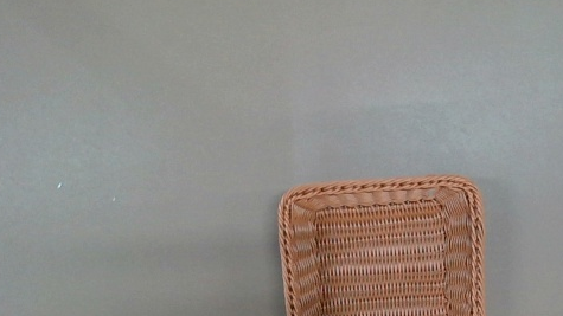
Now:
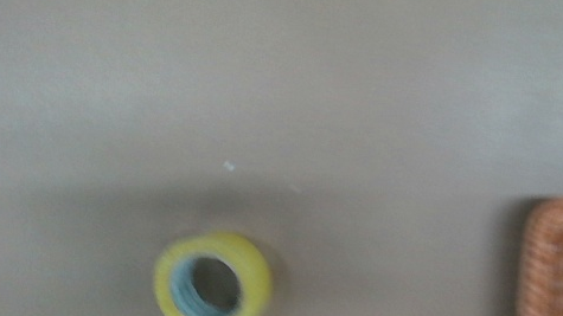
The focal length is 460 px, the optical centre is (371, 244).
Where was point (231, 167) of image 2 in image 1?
[63, 186]
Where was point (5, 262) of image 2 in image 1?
out of view
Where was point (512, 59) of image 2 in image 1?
[262, 87]
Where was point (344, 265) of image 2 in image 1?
[159, 255]
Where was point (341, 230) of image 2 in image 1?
[153, 227]
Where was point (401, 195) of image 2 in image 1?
[194, 197]
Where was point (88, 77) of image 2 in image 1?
out of view
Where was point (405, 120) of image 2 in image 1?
[189, 139]
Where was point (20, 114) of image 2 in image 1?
out of view
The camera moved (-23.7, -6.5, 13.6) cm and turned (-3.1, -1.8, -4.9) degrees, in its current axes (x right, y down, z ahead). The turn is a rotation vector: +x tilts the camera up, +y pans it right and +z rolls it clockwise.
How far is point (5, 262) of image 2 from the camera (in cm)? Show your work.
In image 1: out of view, so can't triangulate
Depth ≈ 49.9 cm
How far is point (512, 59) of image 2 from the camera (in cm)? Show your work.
In image 1: (262, 87)
Lens distortion: small
With the camera's turn undone = (262, 87) rotated by (3.1, 1.8, 4.9) degrees = (290, 51)
Disparity in x = 290 - 512 = -222 px
Pixels from centre = 290 - 371 = -81 px
Depth = (focal length * move right - pixels from centre * move ahead) / disparity = (460 * (-23.7) - (-81) * 13.6) / (-222) = (-10902 - (-1101.6)) / (-222) = -9800.4 / (-222) = 44.1 cm
